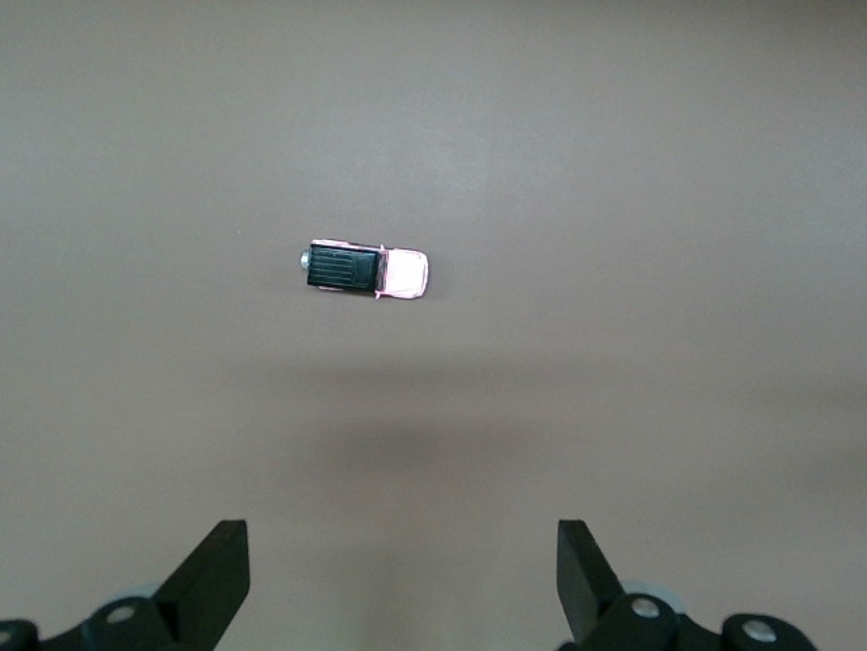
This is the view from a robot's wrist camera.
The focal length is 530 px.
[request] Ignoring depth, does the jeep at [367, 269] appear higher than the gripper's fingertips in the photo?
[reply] Yes.
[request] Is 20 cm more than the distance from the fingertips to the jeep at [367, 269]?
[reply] No.
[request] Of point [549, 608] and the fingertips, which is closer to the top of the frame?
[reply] The fingertips.
